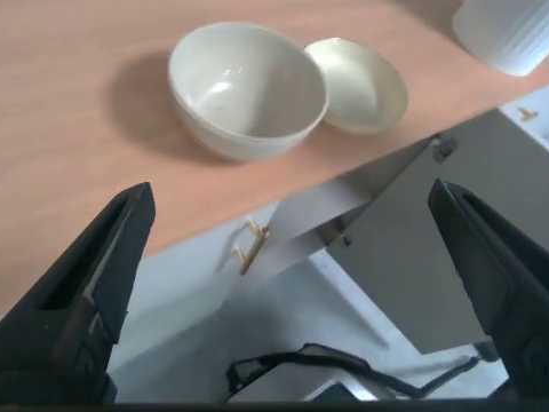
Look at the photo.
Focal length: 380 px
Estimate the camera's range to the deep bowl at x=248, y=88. Approximately 37.4cm
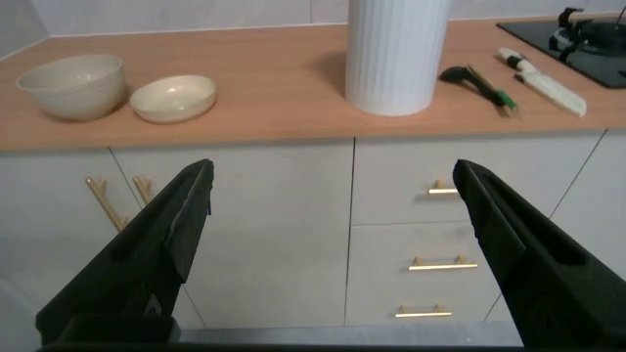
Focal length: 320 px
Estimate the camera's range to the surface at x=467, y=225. Approximately 62.8cm
